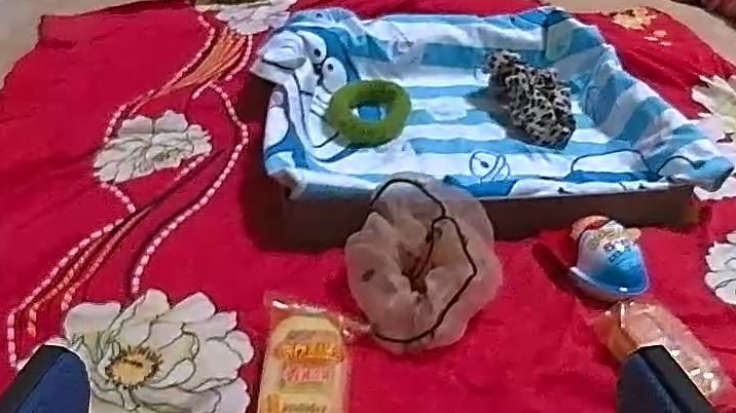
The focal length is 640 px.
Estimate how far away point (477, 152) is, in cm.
50.2
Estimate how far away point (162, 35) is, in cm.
64.9
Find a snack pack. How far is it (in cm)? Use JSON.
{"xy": [304, 389], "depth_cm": 28.5}
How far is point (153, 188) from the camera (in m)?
0.43
